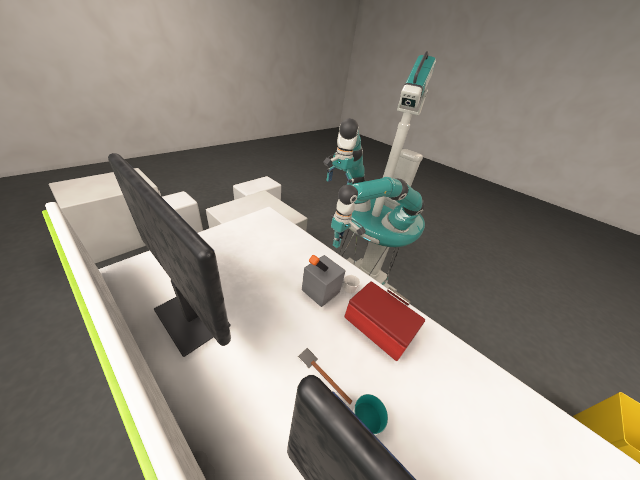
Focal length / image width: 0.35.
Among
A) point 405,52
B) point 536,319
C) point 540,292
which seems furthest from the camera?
point 405,52

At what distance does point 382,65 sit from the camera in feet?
17.60

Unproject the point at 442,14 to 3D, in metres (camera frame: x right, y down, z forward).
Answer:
(2.196, -4.042, 4.355)

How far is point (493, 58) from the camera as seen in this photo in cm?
412.6

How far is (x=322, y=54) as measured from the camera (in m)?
5.17

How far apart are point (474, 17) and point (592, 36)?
5.454 ft

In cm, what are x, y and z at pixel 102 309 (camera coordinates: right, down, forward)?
(-49.1, 15.7, 54.9)

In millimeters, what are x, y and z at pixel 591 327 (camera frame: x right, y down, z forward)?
(2439, 786, 2183)

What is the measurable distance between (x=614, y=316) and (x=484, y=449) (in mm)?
2821

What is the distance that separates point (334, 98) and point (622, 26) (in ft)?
15.31

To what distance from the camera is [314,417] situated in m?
0.29

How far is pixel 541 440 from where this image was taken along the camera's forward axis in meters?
0.77

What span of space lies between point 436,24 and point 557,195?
376.9 cm

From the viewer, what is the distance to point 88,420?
49.48 inches

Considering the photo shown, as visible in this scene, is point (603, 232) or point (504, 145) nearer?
point (603, 232)

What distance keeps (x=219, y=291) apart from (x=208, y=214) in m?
1.45

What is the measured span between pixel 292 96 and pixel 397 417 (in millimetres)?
5730

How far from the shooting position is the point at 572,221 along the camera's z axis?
3.86m

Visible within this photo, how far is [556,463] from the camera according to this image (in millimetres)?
729

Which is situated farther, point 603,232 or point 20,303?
point 603,232

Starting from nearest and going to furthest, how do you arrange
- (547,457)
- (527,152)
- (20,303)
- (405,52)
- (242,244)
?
(547,457) < (242,244) < (20,303) < (527,152) < (405,52)

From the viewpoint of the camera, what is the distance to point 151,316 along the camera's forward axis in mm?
929

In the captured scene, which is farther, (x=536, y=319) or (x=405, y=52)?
(x=405, y=52)
